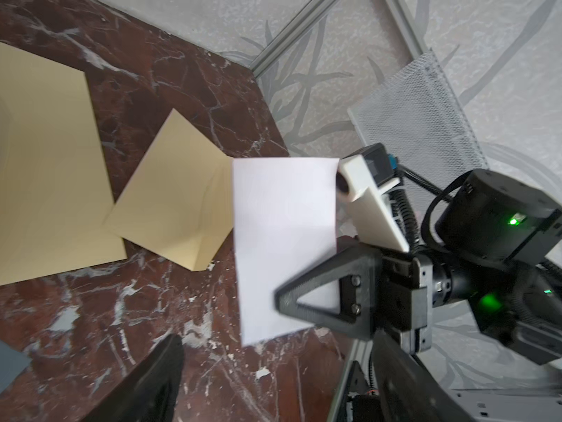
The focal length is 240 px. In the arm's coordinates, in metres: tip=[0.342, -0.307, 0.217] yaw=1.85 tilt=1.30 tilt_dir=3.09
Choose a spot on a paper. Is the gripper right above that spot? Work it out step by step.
Paper: pixel (172, 210)
Going straight down, the gripper lands at: (94, 381)
Offset right in the image ≈ 0.016 m
Offset up in the image ≈ 0.178 m
Image right, in the arm's axes = (cos(yaw), sin(yaw)) = (cos(1.85), sin(1.85)) = (-0.276, 0.961)
Image up, in the arm's axes = (-sin(yaw), cos(yaw)) = (-0.961, -0.276)
Move = offset right × image right + offset up × image up = 0.016 × (-0.276, 0.961) + 0.178 × (-0.961, -0.276) = (-0.175, -0.034) m
Goal = tip + move = (0.342, -0.307) + (-0.175, -0.034) = (0.167, -0.341) m
Length of the move = √((-0.175)² + (-0.034)²) = 0.178 m
Lined up (within 0.02 m)? 0.178 ≥ 0.02, so no
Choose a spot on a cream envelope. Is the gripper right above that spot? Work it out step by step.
Cream envelope: pixel (27, 198)
Going straight down, the gripper lands at: (94, 381)
Offset right in the image ≈ -0.105 m
Offset up in the image ≈ 0.116 m
Image right, in the arm's axes = (cos(yaw), sin(yaw)) = (cos(1.85), sin(1.85)) = (-0.276, 0.961)
Image up, in the arm's axes = (-sin(yaw), cos(yaw)) = (-0.961, -0.276)
Move = offset right × image right + offset up × image up = -0.105 × (-0.276, 0.961) + 0.116 × (-0.961, -0.276) = (-0.082, -0.133) m
Goal = tip + move = (0.342, -0.307) + (-0.082, -0.133) = (0.260, -0.440) m
Length of the move = √((-0.082)² + (-0.133)²) = 0.156 m
Lined up (within 0.02 m)? 0.156 ≥ 0.02, so no
